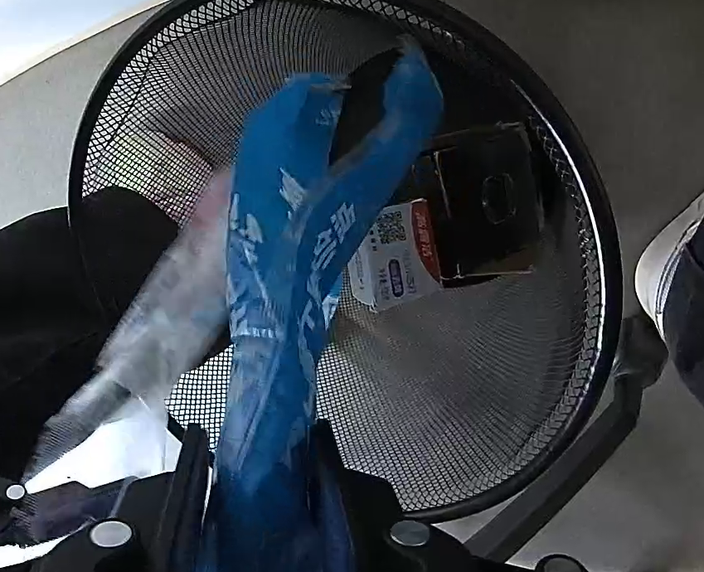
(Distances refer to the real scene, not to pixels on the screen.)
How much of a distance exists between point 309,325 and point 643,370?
0.498 metres

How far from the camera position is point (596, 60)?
1.273 ft

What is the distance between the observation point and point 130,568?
6.3cm

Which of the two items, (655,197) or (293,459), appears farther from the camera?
(655,197)

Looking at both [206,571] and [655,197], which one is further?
[655,197]

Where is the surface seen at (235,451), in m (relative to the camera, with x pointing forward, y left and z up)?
(0.096, 0.022, -0.033)

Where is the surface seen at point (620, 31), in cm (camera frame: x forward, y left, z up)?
(36.7, -24.7, 21.9)

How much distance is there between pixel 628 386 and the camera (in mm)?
478

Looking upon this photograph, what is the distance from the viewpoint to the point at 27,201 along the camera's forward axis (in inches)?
26.25

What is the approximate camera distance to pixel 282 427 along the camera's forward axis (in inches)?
3.87

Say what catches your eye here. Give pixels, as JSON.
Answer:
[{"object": "dark box", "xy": [485, 206]}, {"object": "white carton", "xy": [398, 259]}]

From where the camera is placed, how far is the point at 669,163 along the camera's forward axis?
401 millimetres

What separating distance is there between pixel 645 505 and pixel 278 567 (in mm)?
644

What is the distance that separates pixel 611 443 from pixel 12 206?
2.896 ft

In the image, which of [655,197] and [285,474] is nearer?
[285,474]

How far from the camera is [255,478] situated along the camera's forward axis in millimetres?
95

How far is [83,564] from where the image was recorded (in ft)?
0.188

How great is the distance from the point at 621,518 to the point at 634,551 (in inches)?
3.11
